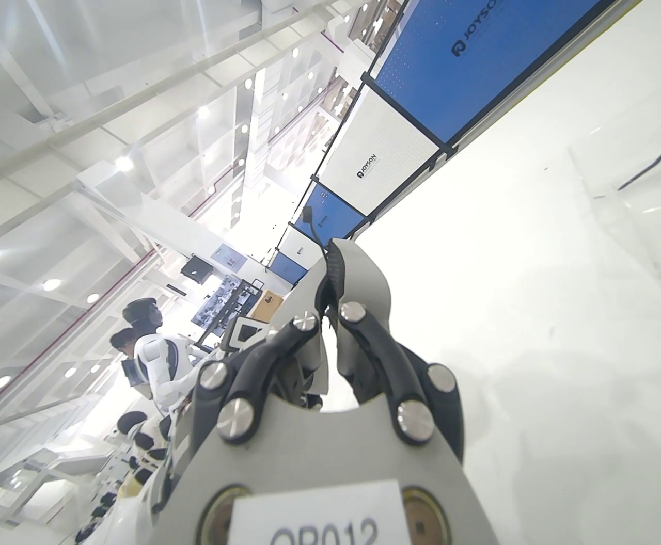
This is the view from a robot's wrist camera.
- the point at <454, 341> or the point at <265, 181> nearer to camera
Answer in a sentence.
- Between the point at <454, 341> and the point at <265, 181>, the one that comes first in depth is the point at <454, 341>.
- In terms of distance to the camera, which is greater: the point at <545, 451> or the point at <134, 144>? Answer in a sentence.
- Between the point at <545, 451> and the point at <134, 144>, the one lying at greater depth is the point at <134, 144>.
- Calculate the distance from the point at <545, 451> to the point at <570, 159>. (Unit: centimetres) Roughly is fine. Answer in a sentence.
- Going straight from the point at <545, 451> to the point at <570, 159> covers 24 centimetres.
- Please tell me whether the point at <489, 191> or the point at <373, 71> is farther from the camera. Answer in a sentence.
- Between the point at <489, 191> and the point at <373, 71>, the more distant from the lens is the point at <373, 71>.
